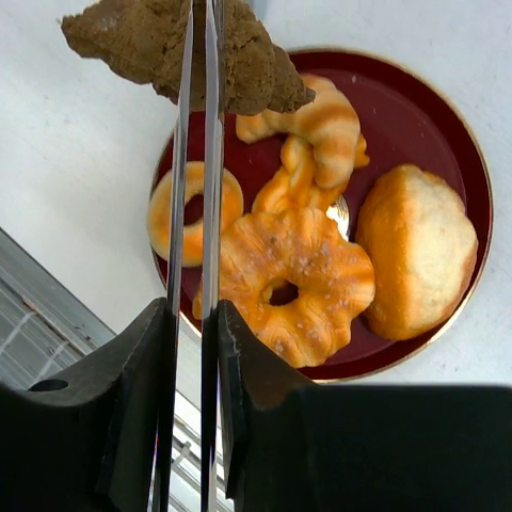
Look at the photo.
<question>Given that the dark red plate at (410, 125) won't move, must the croissant at (328, 122) go left or right to reach it?</question>
<answer>right</answer>
<question>Would the round bun at (417, 237) be narrow enough for fingers opened to 14 cm?</question>
<answer>Yes.</answer>
<question>Would moving the round bun at (417, 237) left or right bring it to the horizontal centre of the image?</question>
<answer>left</answer>
<question>The dark red plate at (410, 125) won't move. To reach it, does the round bun at (417, 237) go up or down in the image?</question>
<answer>up</answer>
<question>in the picture, is the round bun at (417, 237) down or up relative to the croissant at (328, 122)?</question>
<answer>down</answer>
